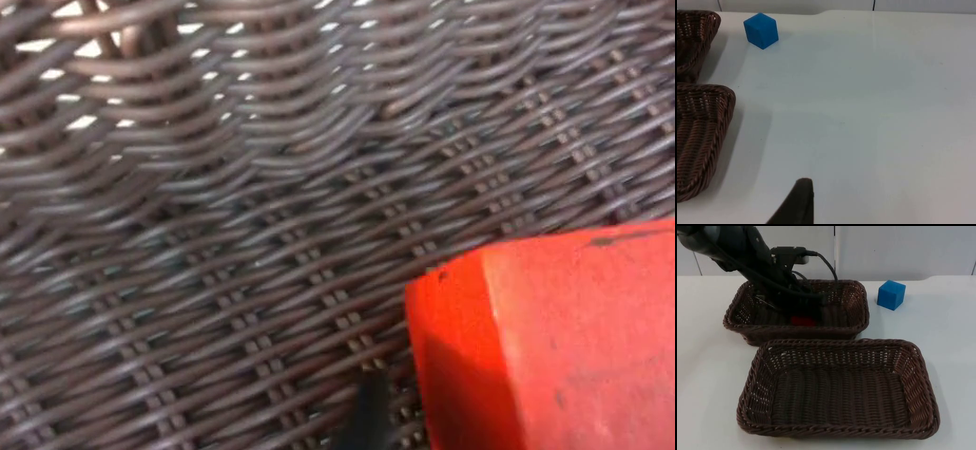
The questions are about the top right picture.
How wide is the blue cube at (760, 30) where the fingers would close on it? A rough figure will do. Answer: Best guess: 7 cm.
